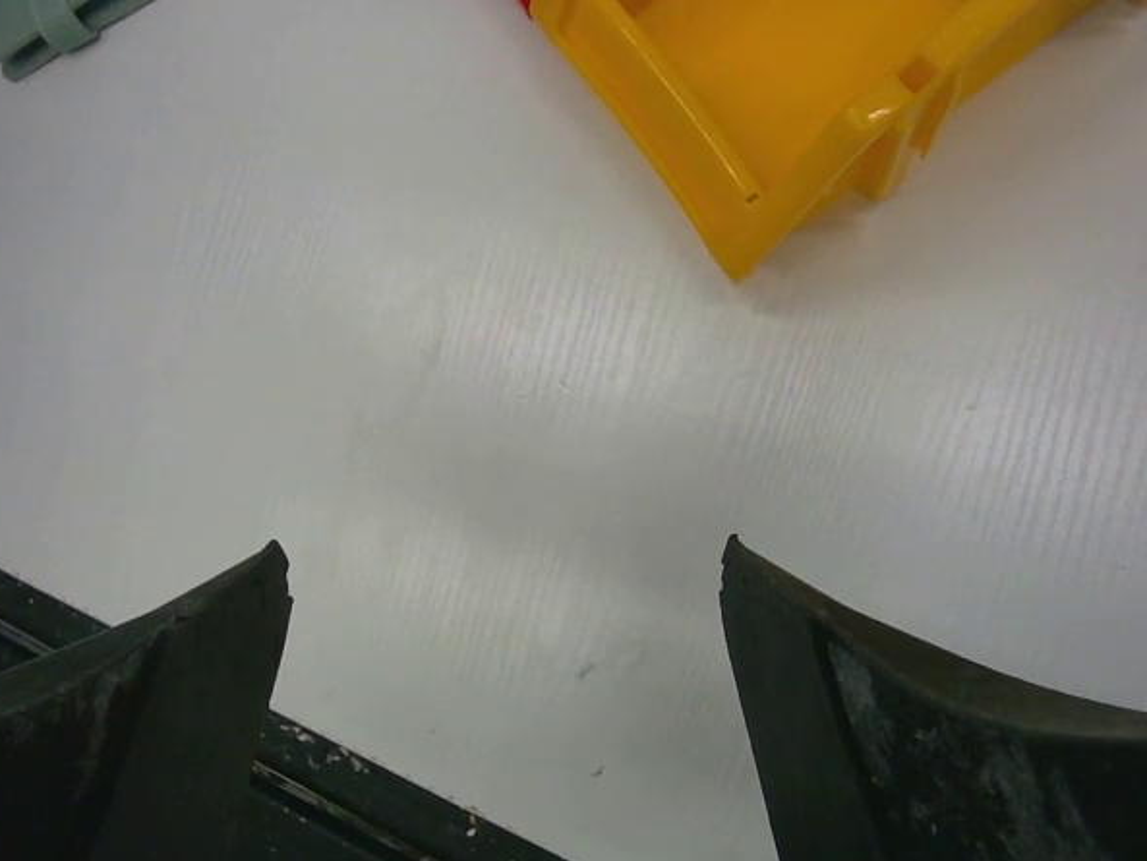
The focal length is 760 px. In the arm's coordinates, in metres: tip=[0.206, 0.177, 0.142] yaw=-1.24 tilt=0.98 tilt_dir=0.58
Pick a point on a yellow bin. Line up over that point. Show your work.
Yellow bin: at (770, 107)
Where the gripper would land: (640, 545)
Offset right in the image ≈ 0.050 m
Offset up in the image ≈ 0.148 m
Image right, in the arm's axes = (cos(yaw), sin(yaw)) = (cos(-1.24), sin(-1.24)) = (0.325, -0.946)
Image up, in the arm's axes = (-sin(yaw), cos(yaw)) = (0.946, 0.325)
Move = offset right × image right + offset up × image up = 0.050 × (0.325, -0.946) + 0.148 × (0.946, 0.325) = (0.156, 0.001) m
Goal = tip + move = (0.206, 0.177) + (0.156, 0.001) = (0.362, 0.178) m
Length of the move = √(0.156² + 0.001²) = 0.156 m
Lined up to begin with (within 0.02 m)? 0.156 ≥ 0.02, so no
